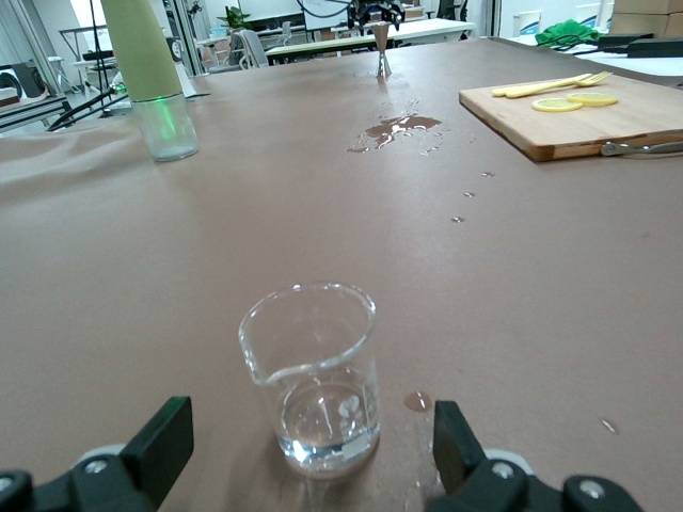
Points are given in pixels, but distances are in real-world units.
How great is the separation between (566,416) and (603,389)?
0.024 m

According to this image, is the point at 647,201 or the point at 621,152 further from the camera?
the point at 621,152

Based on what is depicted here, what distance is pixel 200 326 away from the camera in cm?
24.6

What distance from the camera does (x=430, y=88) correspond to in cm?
81.3

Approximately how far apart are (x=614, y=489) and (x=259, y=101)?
962mm

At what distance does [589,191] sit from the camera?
337 millimetres

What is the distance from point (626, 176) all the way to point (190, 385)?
0.379 meters

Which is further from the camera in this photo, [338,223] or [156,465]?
[338,223]

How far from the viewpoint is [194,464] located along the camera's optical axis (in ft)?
0.547

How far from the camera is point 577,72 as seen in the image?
780mm

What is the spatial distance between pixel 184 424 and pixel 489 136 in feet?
1.554

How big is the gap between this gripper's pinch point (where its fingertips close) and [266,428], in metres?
0.030

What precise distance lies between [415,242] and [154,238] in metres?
0.228

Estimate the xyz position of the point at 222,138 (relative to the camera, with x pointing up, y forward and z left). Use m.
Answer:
(0.193, 0.664, 0.196)

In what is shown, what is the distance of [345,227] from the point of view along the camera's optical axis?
1.102ft

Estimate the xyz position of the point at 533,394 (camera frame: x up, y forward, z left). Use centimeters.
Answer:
(-5.9, 17.6, -8.1)

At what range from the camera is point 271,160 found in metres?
0.524

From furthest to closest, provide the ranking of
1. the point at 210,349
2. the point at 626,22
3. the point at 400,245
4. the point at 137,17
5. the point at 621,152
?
1. the point at 626,22
2. the point at 137,17
3. the point at 621,152
4. the point at 400,245
5. the point at 210,349

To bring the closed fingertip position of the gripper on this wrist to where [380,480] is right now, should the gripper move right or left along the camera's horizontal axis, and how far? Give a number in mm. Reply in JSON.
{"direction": "right", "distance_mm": 24}

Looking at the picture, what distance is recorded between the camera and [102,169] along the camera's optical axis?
593 millimetres

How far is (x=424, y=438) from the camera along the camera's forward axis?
16.4 centimetres

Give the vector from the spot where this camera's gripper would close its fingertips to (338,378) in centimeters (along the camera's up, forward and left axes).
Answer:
(1.2, 0.1, -0.9)

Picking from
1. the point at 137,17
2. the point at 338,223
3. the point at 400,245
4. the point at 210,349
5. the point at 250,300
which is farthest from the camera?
the point at 137,17

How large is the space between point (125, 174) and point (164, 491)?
0.522m

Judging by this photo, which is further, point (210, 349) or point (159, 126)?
point (159, 126)

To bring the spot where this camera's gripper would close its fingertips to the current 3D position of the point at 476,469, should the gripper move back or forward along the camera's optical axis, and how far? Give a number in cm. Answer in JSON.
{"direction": "back", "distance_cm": 5.5}

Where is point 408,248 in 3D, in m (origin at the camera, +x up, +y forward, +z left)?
(0.007, 0.295, -0.046)
